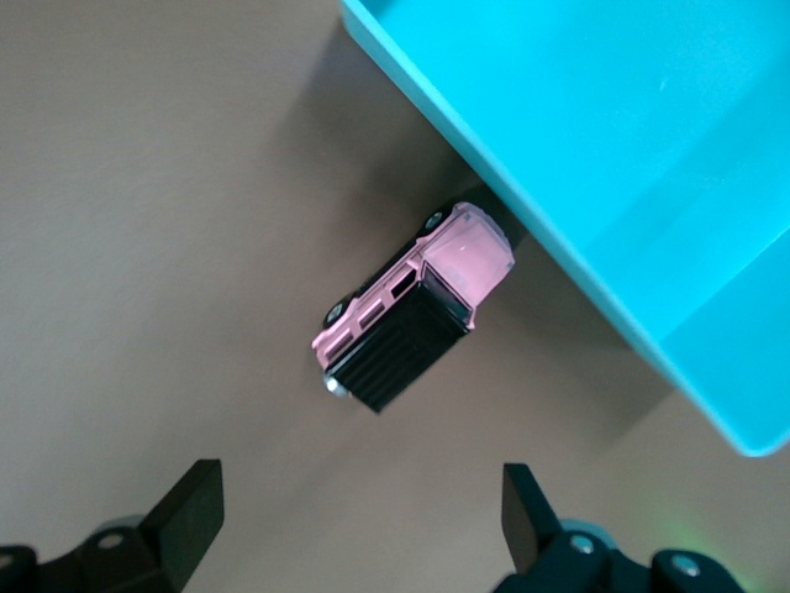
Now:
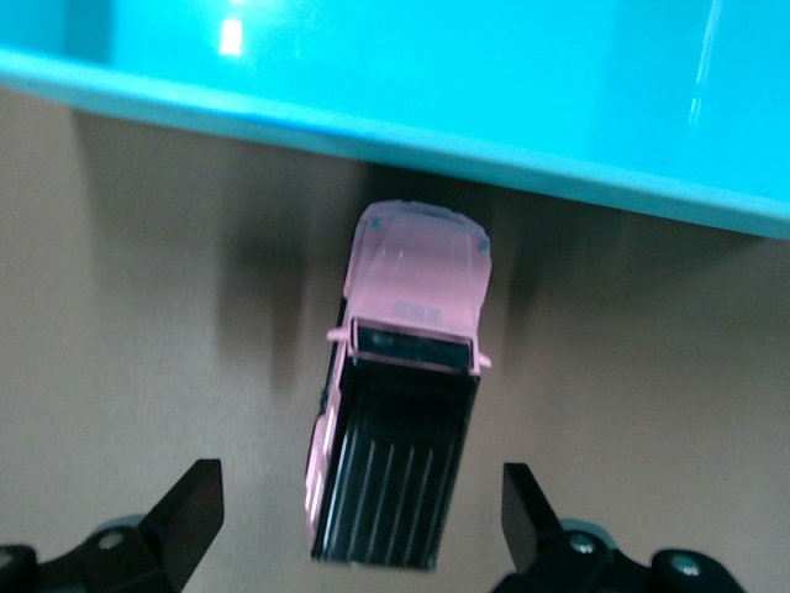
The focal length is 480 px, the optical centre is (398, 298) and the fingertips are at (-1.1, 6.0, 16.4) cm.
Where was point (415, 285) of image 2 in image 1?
[463, 263]
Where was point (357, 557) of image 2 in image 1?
[348, 385]
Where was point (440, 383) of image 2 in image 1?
[450, 323]
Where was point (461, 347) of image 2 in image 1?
[465, 310]
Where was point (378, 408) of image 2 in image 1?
[413, 316]
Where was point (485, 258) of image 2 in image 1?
[504, 272]
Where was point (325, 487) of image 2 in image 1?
[358, 337]
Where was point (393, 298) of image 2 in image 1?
[449, 262]
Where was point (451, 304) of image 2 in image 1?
[474, 284]
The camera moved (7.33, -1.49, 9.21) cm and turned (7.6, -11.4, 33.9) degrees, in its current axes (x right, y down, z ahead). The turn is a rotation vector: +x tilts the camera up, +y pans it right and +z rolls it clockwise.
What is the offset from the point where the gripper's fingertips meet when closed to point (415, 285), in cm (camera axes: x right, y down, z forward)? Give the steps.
Same point in image 1: (463, 263)
Lens distortion: small
With the camera's turn undone = (463, 263) rotated by (-7.6, 11.4, -33.9) degrees = (544, 263)
Parallax in x = 544 - 415 = 129 px
Pixels from centre = 544 - 398 = 146 px
Depth = (focal length * move right - pixels from centre * move ahead) / parallax = (480 * 7.33 - 146 * 9.21) / 129 = (3518.4 - 1344.66) / 129 = 2173.74 / 129 = 16.9 cm
Right of the camera = (x - centre x) * depth / focal length = (415 - 398) * 16.9 / 480 = 0.6 cm
Down from the camera = (y - centre y) * depth / focal length = (285 - 298) * 16.9 / 480 = -0.5 cm
From the fingertips = (right, down, depth) - fingertips = (0.6, -0.5, 16.9) - (-1.1, 6.0, 16.4) = (1.7, -6.5, 0.5) cm
Between the fingers? no
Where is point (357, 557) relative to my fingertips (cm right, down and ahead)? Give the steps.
Same point in image 1: (348, 385)
Lens distortion: small
With the camera's turn undone = (348, 385) rotated by (-7.6, 11.4, -33.9) degrees = (517, 436)
Parallax in x = 517 - 357 = 160 px
Pixels from centre = 517 - 398 = 119 px
Depth = (focal length * move right - pixels from centre * move ahead) / parallax = (480 * 7.33 - 119 * 9.21) / 160 = (3518.4 - 1095.99) / 160 = 2422.41 / 160 = 15.1 cm
Right of the camera = (x - centre x) * depth / focal length = (357 - 398) * 15.1 / 480 = -1.3 cm
Down from the camera = (y - centre y) * depth / focal length = (557 - 298) * 15.1 / 480 = 8.1 cm
From the fingertips = (right, down, depth) - fingertips = (-1.3, 8.1, 15.1) - (-1.1, 6.0, 16.4) = (-0.2, 2.1, -1.3) cm
Between the fingers? no
